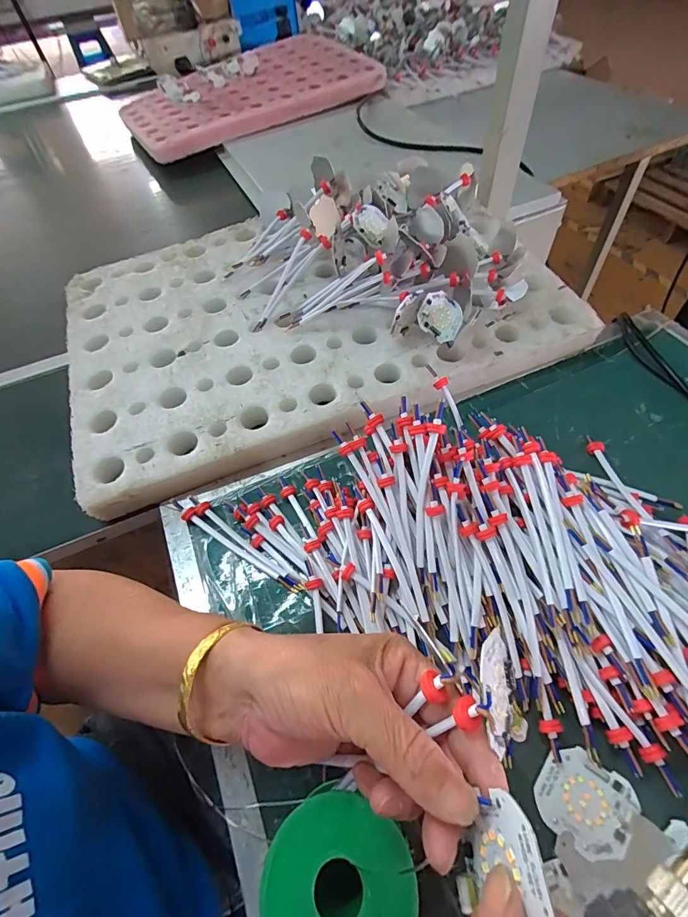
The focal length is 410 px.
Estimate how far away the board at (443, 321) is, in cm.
41.4
